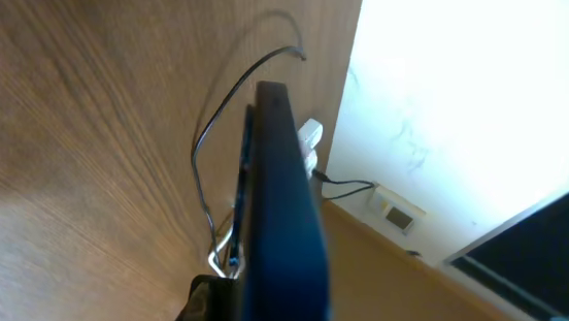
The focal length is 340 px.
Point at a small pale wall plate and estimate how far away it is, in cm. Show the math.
Position in the image: (396, 210)
Edge pixels: (372, 194), (415, 223)
Apparent size = sqrt((415 - 372)^2 + (223 - 194)^2) = 52 px
Physical size ≈ 11.8 cm
Distance = focal length * physical size / apparent size = 340 * 11.8 / 52 = 77.2 cm
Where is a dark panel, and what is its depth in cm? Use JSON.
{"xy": [528, 254], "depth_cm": 69.8}
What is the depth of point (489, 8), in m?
0.392
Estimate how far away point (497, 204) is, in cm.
59.2
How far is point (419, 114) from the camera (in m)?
0.572
